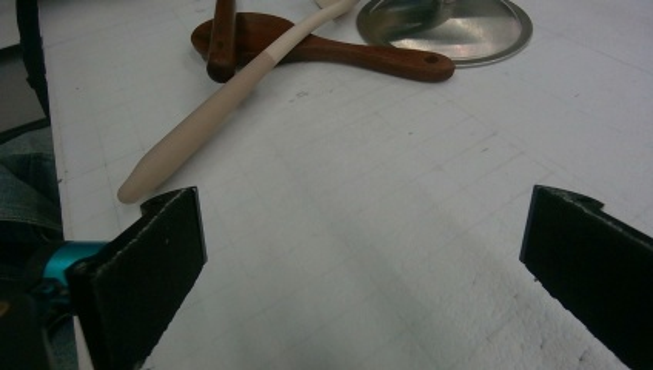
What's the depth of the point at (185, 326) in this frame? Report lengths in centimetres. Approx. 14 centimetres.
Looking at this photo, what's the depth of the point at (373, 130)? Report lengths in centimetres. Approx. 21 centimetres.
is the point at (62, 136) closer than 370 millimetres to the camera Yep.
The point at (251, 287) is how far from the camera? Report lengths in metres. Approx. 0.15 metres.
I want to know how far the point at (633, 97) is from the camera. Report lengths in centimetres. Approx. 22 centimetres.
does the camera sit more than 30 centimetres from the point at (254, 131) Nope.
